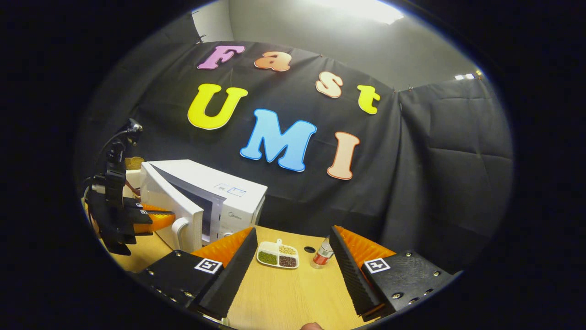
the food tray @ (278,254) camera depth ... 17.0 in
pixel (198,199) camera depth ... 12.1 in
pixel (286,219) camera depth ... 29.0 in
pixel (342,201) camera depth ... 30.2 in
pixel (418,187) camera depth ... 22.1 in
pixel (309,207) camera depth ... 29.5 in
